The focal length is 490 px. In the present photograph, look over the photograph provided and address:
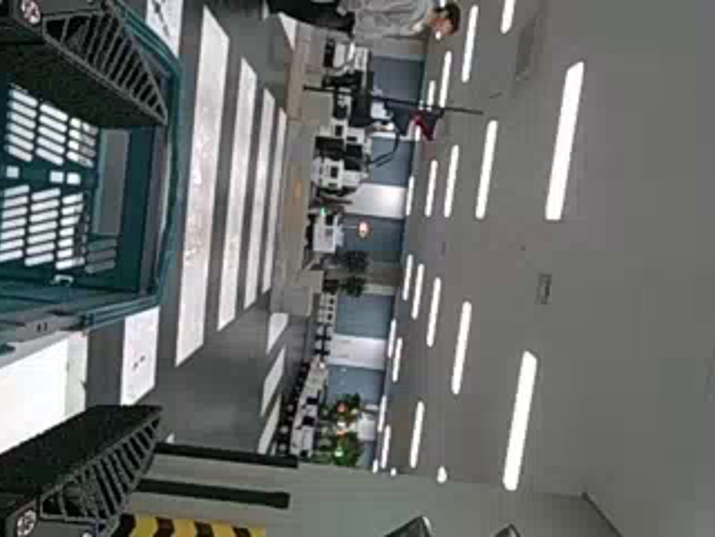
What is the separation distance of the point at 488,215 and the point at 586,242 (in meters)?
2.68

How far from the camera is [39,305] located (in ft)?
0.96

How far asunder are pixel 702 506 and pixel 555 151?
2.95m

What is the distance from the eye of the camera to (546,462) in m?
3.66

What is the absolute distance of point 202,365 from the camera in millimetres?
3762

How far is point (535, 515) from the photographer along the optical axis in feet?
9.26

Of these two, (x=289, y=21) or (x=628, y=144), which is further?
(x=289, y=21)

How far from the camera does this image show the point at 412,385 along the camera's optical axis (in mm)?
10094

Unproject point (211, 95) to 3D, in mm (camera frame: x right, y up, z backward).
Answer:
(-973, 1152, -3179)

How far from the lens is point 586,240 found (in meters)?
3.49

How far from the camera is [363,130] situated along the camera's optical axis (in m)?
10.05

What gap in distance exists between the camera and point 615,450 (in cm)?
281.9

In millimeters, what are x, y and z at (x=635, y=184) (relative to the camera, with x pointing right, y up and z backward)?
(1680, 508, -2948)

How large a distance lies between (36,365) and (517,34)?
6.48 meters

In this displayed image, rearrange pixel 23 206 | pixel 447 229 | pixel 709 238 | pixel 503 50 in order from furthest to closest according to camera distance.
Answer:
1. pixel 447 229
2. pixel 503 50
3. pixel 709 238
4. pixel 23 206

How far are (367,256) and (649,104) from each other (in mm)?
11153

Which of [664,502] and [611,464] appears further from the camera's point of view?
[611,464]

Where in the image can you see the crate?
(161, 224)
